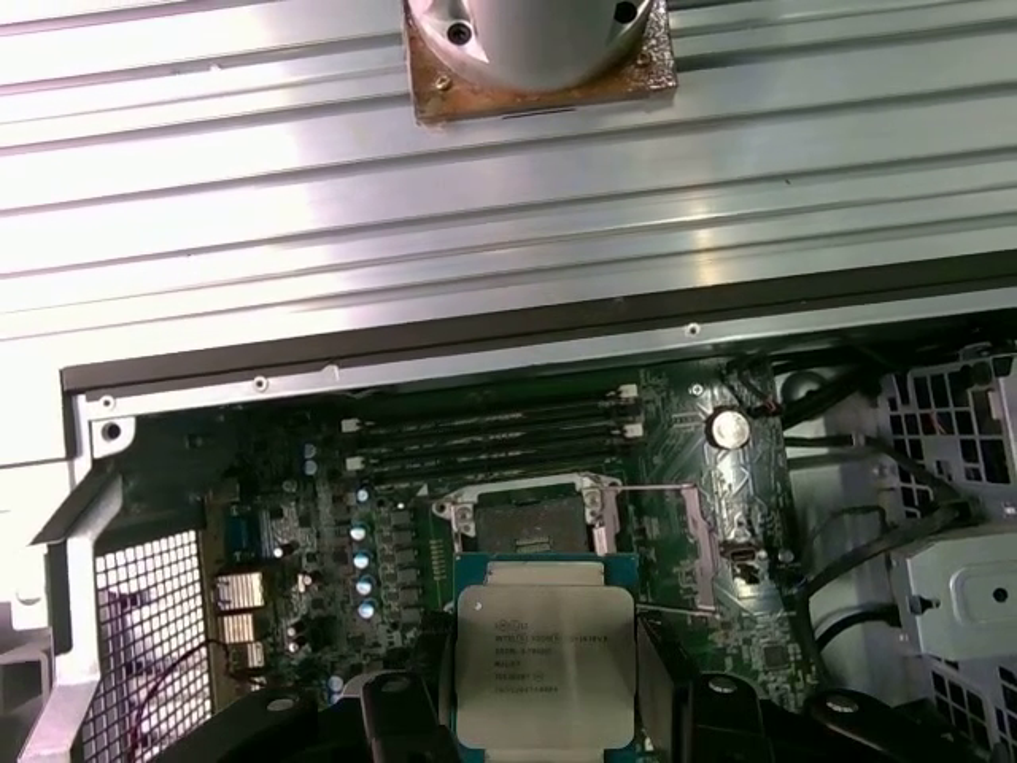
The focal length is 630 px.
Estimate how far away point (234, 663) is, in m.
0.32
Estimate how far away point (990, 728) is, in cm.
29.6
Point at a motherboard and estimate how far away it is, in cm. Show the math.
Location: (351, 501)
Endpoints: (205, 534), (795, 534)
Size in the image = 795 - 205 = 590 px
Actual size ≈ 31.0 cm
Depth = focal length · actual size / size in the image = 630 · 31.0 / 590 = 33.1 cm
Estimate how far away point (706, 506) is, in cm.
34.1
